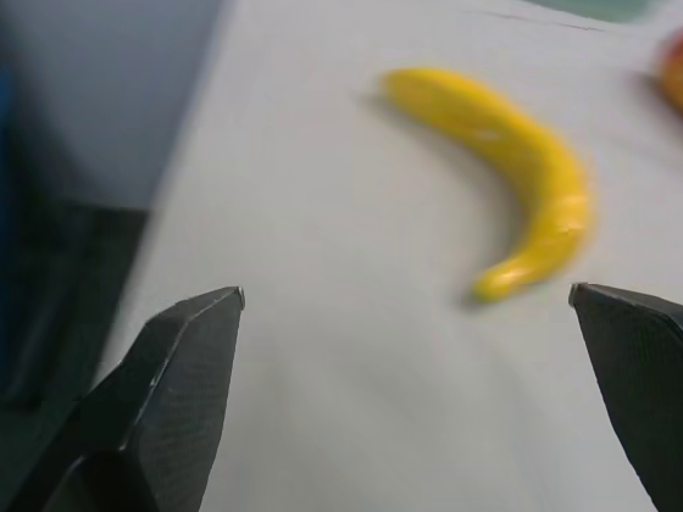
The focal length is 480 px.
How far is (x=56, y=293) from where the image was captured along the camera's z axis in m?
0.877

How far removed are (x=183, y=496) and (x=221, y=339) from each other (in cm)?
2.9

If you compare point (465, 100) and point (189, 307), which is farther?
point (465, 100)

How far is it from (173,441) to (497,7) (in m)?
0.400

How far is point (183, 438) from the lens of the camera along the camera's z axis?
69 mm

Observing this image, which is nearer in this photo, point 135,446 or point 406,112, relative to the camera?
point 135,446

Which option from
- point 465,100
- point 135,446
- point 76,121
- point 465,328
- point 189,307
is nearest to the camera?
point 135,446

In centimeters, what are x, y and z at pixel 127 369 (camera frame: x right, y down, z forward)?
(-2.9, 1.5, 6.5)

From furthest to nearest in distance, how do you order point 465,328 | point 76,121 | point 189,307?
point 76,121 → point 465,328 → point 189,307

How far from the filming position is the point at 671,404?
70 mm

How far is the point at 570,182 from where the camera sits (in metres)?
0.201

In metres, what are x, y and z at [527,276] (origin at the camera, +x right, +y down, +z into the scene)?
(0.069, 0.008, 0.176)

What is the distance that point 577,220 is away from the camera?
19.0cm

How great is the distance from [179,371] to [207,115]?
189mm

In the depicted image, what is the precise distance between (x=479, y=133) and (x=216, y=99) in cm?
13.2

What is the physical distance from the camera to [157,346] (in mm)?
69

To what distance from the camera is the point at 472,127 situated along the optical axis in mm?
240

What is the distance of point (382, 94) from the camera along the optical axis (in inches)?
10.45

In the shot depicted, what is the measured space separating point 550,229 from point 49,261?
3.079 feet

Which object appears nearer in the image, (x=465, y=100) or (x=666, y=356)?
(x=666, y=356)

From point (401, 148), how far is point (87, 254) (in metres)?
0.834

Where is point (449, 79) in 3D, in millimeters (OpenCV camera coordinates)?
(55, -91, 247)

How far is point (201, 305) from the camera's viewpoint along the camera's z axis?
0.084 m
